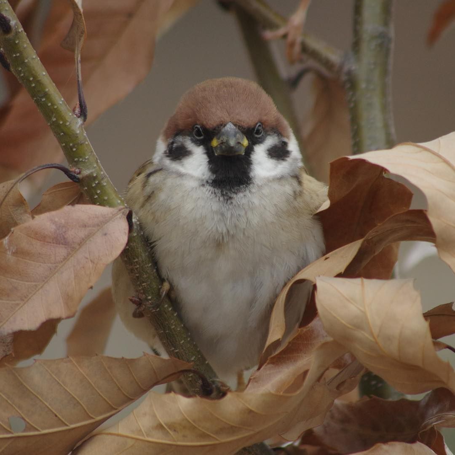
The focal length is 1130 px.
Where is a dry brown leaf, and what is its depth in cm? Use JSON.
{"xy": [352, 262], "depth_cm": 28.8}
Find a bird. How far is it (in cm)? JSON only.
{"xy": [226, 220], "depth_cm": 33.4}
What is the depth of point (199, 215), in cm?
33.5
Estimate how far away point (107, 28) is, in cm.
33.5
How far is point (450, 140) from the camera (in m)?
0.27
